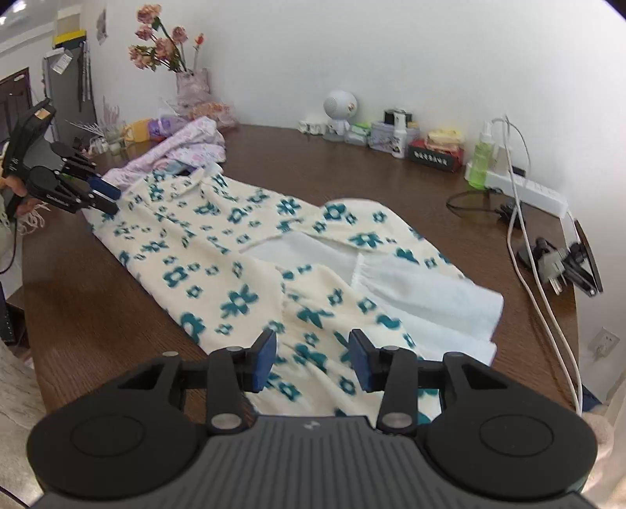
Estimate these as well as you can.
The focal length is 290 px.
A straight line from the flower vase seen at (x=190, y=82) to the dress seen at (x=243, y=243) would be 96 cm long.
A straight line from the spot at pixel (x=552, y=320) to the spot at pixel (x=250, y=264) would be 30 cm long.
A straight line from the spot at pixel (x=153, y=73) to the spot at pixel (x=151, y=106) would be 22 cm long.
